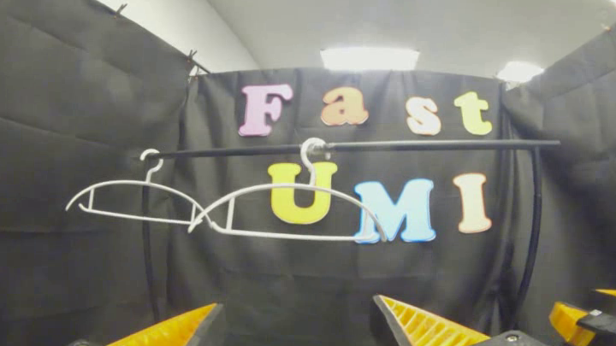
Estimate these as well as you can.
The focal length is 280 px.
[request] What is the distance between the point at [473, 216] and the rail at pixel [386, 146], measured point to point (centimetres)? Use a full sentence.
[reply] The distance of the point at [473, 216] from the rail at pixel [386, 146] is about 90.8 cm.
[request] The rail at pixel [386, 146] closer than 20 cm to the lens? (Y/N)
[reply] N.
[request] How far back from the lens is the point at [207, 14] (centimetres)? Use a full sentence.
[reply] From the viewpoint of this photo, the point at [207, 14] is 183.2 cm away.
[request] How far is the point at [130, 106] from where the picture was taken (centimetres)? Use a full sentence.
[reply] As far as I can tell, the point at [130, 106] is 102.8 cm from the camera.
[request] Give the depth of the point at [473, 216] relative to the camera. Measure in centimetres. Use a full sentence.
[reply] From where the picture was taken, the point at [473, 216] is about 109.0 cm away.
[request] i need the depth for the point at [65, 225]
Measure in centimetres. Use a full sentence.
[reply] The distance from the camera to the point at [65, 225] comes out to 69.3 cm.
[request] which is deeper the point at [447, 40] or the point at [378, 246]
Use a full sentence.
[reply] Between the point at [378, 246] and the point at [447, 40], the one that lies farther from the camera is the point at [447, 40].
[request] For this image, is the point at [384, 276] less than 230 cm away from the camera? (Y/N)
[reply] Y.
